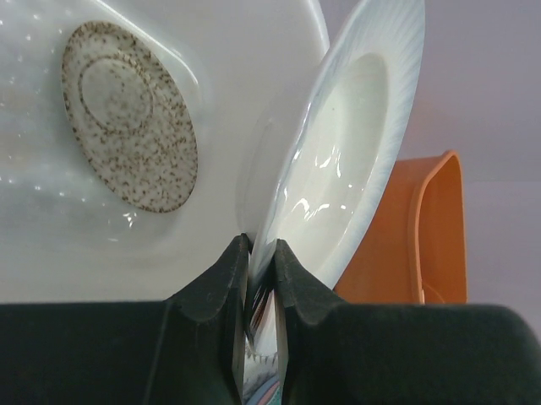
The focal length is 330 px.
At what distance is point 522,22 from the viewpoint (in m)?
0.387

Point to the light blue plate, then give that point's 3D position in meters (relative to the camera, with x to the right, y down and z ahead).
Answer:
(347, 151), at (0.055, -0.036, 0.218)

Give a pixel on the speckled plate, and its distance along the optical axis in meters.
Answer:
(126,114), 0.294 meters

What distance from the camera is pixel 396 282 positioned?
46.9cm

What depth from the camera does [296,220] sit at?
0.214 m

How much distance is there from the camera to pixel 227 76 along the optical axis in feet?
1.040

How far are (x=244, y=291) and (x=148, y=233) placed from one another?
0.238m

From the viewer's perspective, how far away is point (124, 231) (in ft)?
1.002

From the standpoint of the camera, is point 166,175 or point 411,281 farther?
point 411,281

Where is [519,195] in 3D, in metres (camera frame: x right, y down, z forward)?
(0.577, -0.023, 0.739)

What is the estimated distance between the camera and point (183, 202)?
1.126ft

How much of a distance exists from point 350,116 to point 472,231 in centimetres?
73.7

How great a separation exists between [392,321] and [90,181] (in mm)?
298

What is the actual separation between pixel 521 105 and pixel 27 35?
62.0 centimetres

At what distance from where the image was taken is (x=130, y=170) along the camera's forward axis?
30.1 centimetres

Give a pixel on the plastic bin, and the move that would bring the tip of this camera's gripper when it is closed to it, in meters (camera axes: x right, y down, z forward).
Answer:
(59, 245), offset (-0.165, 0.015, 0.118)

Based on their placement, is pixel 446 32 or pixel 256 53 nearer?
pixel 256 53

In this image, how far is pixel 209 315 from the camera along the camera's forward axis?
0.065 m

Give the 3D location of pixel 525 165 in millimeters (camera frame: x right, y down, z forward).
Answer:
(525, -80, 657)
